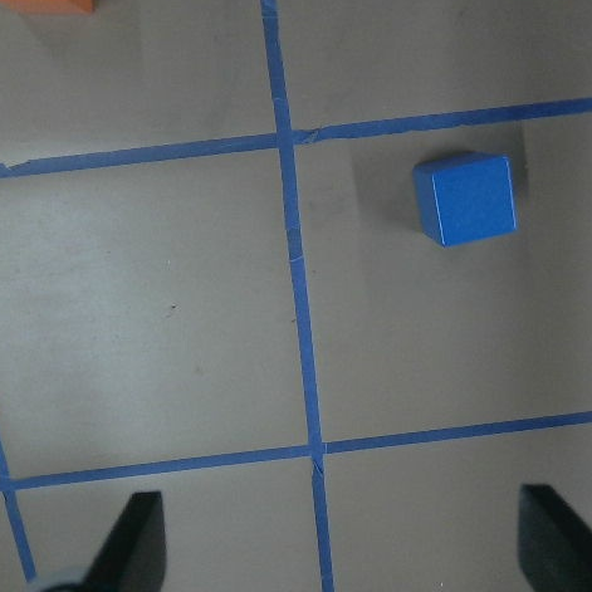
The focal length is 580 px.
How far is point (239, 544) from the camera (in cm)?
48.4
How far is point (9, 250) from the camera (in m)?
0.411
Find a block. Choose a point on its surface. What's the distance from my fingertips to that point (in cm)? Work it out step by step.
Where the fingertips would meet: at (337, 500), depth ≈ 16.0 cm
Block: at (465, 201), depth ≈ 36.5 cm
Forward = object depth − fingertip depth = 36.5 − 16.0 = 20.5 cm
Right of the fingertips ≈ 9.5 cm
Down from the fingertips ≈ -11.3 cm
Straight-line distance = √(forward² + right² + down²) = √(20.5² + 9.5² + (-11.3)²) = 25.3 cm
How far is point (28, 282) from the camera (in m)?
0.417
